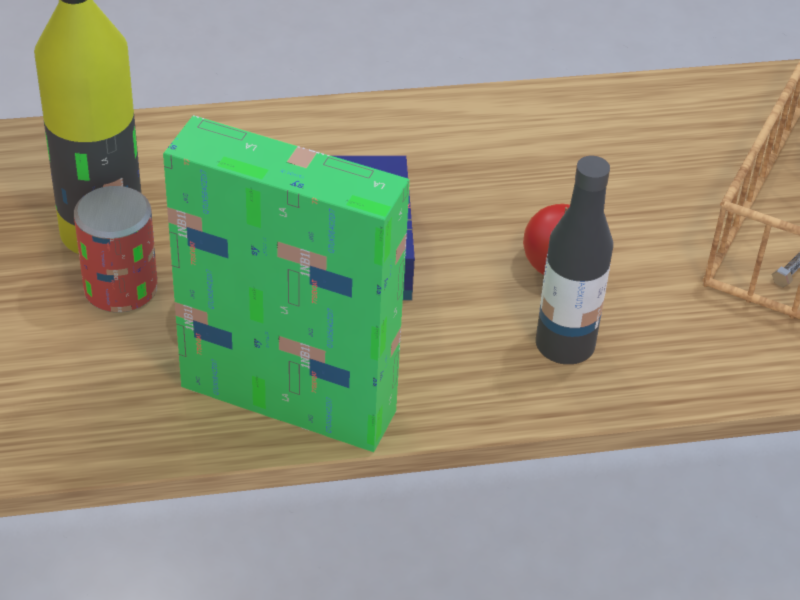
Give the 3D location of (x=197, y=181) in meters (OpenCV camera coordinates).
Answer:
(-0.170, -0.099, 1.426)

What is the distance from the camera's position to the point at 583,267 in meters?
1.575

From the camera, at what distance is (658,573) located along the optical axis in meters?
2.612

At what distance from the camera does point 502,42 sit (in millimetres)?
3542

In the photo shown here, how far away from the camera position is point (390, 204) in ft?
4.543

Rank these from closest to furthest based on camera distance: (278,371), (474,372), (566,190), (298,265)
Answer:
(298,265), (278,371), (474,372), (566,190)

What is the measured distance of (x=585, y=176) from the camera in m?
1.518

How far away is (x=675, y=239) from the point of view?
1.802 meters

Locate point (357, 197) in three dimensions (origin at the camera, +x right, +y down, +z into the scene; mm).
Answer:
(-35, -84, 1389)

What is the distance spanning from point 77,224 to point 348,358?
1.037 feet

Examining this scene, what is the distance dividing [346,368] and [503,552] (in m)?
1.180

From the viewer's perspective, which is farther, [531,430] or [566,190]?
[566,190]

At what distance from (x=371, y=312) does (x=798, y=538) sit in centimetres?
142.7

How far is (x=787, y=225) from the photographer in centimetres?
165.3

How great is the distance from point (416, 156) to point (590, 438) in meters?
0.427

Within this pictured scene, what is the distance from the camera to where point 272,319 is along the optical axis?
150.8 centimetres

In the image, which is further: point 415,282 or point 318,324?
point 415,282

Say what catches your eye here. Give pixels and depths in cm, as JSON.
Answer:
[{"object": "bolt", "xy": [786, 272], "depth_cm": 174.6}, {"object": "can", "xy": [116, 248], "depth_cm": 162.7}]
